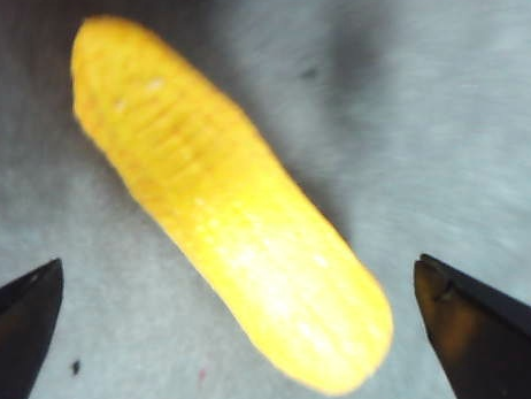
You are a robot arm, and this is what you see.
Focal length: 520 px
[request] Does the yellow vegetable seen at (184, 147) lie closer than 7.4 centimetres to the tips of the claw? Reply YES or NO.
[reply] YES.
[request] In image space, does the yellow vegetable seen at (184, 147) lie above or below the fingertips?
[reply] Above.
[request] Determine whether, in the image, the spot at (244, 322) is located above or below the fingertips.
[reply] Below.
